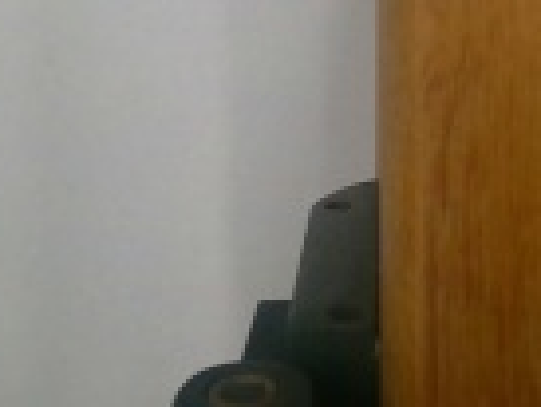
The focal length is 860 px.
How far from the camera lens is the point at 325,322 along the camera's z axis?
0.08m

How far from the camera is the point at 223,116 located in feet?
0.67

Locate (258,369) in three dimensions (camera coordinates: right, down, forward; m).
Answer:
(-0.001, 0.015, 0.079)

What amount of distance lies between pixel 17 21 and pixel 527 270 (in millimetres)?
181

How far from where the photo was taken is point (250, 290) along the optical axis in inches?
7.92

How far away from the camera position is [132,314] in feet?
0.69

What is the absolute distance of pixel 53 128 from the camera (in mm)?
217

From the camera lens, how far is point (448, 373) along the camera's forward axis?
0.07 metres

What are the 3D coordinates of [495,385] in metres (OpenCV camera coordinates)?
(0.018, 0.015, 0.067)

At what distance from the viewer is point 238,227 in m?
0.20

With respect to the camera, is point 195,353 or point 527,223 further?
point 195,353

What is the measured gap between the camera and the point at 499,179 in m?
0.07

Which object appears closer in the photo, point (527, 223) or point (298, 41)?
point (527, 223)

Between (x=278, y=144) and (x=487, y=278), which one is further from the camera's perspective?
(x=278, y=144)

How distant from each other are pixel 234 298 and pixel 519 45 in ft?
0.47

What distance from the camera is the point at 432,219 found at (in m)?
0.07

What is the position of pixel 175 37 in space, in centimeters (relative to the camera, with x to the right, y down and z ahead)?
(-2.2, -3.9, 20.9)

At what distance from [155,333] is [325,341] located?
132 millimetres

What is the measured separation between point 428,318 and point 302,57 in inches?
5.41

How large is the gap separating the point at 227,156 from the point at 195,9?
0.04 m
